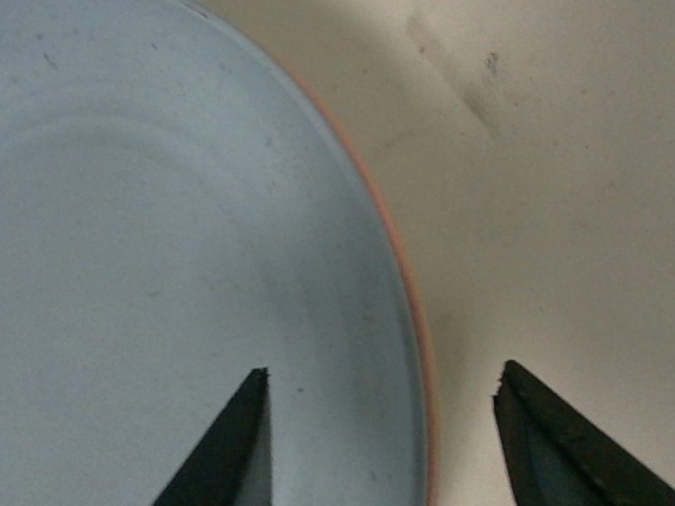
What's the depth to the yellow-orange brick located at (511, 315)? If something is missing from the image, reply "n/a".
n/a
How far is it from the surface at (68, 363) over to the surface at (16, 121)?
About 80 mm apart.
